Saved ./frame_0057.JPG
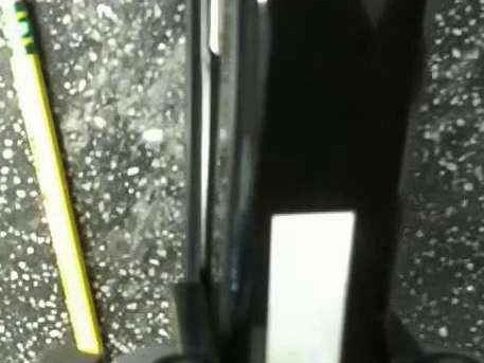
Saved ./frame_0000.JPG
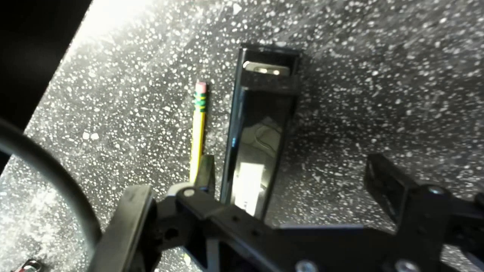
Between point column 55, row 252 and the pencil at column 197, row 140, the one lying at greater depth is point column 55, row 252.
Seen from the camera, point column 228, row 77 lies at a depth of 17.7 cm.
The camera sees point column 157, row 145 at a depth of 20.6 cm.
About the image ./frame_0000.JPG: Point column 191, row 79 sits 17.9 cm from the camera.
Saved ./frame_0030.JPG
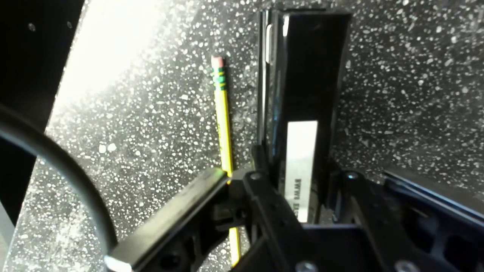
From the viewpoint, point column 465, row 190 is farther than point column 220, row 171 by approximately 6.8 cm.
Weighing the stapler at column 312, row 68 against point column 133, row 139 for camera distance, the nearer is the stapler at column 312, row 68.
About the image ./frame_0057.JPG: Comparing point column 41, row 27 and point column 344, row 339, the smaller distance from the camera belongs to point column 344, row 339.
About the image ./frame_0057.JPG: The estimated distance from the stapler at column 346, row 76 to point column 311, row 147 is 1.1 cm.
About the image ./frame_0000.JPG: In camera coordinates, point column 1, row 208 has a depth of 25.7 cm.
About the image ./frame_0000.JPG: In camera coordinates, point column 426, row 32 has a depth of 15.4 cm.
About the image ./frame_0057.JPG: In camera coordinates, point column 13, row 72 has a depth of 20.7 cm.
